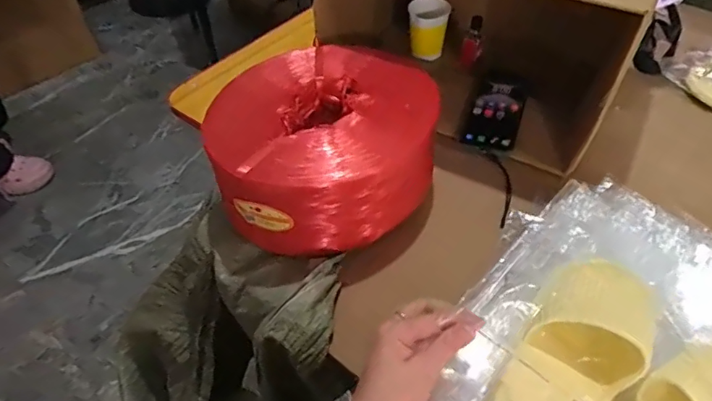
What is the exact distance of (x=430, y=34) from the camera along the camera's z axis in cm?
83.3

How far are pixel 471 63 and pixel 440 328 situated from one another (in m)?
0.552

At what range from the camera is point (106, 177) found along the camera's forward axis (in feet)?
5.500

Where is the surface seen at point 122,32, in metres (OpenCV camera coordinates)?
(-0.969, -0.699, 2.081)

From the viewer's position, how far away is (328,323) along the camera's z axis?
1.740 ft

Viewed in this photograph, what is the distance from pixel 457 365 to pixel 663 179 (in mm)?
437

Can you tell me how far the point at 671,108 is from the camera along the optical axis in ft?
2.521

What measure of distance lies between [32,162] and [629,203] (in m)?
1.667

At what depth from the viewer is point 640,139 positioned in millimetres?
731

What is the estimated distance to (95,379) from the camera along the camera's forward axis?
124.2 cm

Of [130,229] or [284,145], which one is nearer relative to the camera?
[284,145]

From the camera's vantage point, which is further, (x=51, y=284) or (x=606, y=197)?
(x=51, y=284)

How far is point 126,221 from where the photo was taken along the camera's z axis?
5.086 feet

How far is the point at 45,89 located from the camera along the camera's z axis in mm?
1882

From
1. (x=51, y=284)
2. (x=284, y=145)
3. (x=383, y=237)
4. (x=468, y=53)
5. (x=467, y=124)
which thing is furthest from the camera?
(x=51, y=284)

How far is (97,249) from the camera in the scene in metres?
1.497

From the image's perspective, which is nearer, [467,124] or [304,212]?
[304,212]

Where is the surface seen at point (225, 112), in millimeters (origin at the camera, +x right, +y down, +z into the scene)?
(-154, -104, 592)

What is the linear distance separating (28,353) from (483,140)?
4.412ft

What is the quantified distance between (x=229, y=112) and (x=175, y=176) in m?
1.167

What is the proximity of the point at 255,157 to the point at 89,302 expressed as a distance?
3.751 ft

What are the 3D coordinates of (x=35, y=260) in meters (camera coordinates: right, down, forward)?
(-0.957, 0.178, 1.494)

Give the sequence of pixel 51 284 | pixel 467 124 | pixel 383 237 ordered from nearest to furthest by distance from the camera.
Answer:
pixel 383 237 → pixel 467 124 → pixel 51 284
